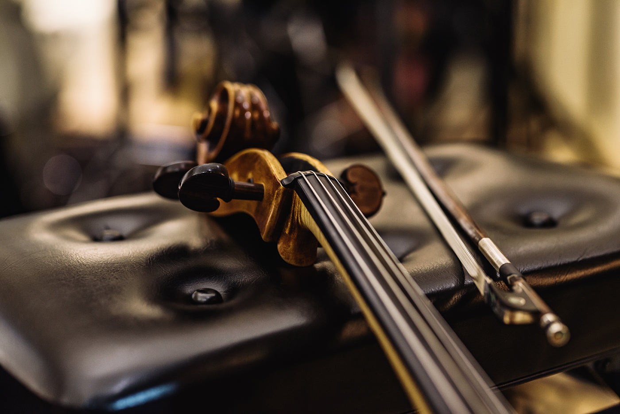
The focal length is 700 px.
the black ebony tuning peg at 214,187 broader than 1.5cm
Write 1 for yes and 0 for no.
1
I need the width of the violin bow at 443,195. Use cm.
2.4cm
Determine the physical width of the carved scroll volute at 234,122. Use cm.
6.1cm
closer one? the violin bow at 443,195 / the black ebony tuning peg at 214,187
the black ebony tuning peg
